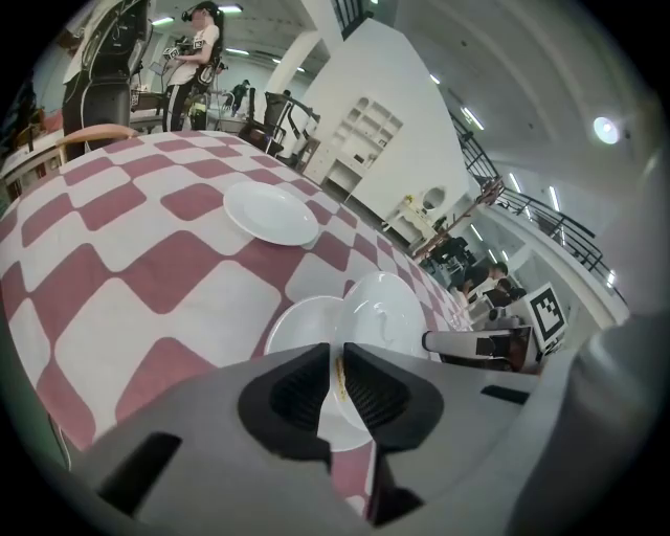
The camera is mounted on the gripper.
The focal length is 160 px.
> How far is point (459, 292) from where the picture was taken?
The depth is 73.4 inches.
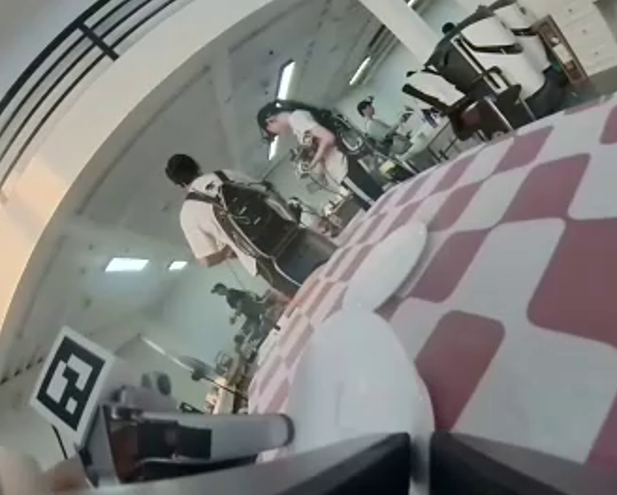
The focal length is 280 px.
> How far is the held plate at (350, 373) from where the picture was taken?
The depth is 6.0 inches.
